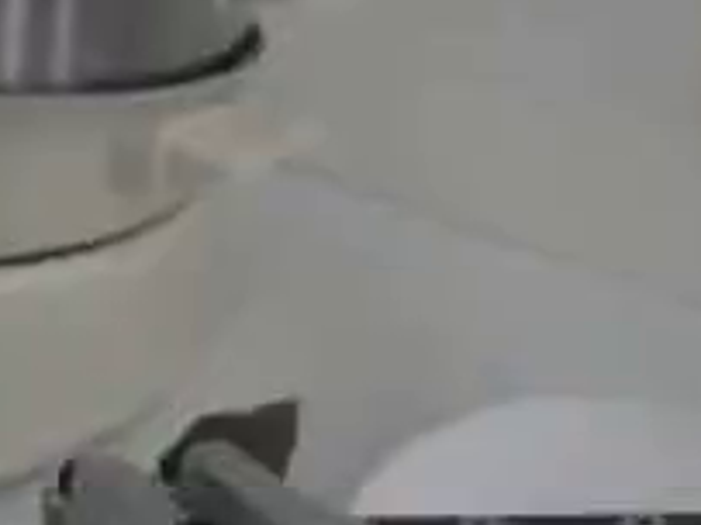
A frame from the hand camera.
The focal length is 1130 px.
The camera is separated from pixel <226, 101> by 39 cm.
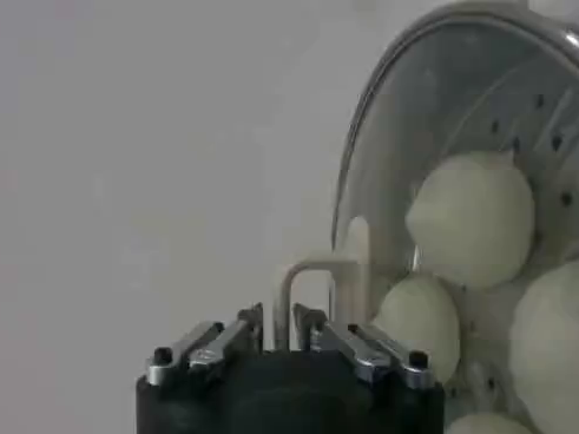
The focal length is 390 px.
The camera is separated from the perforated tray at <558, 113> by 19 cm.
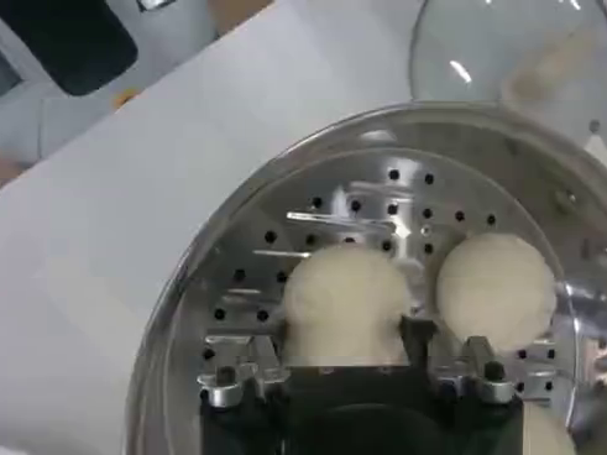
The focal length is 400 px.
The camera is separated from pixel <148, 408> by 20 cm.
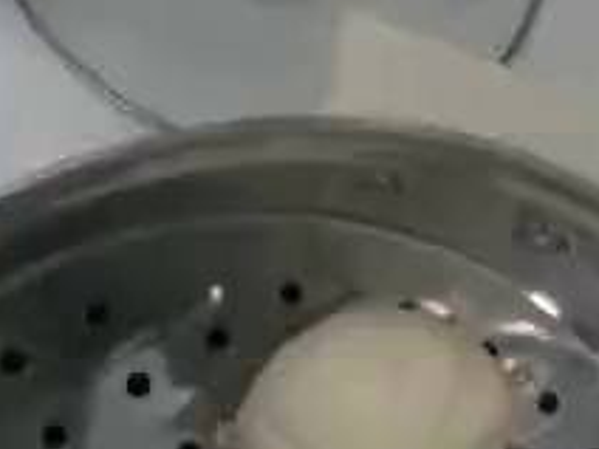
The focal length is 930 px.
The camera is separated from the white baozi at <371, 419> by 18 cm.
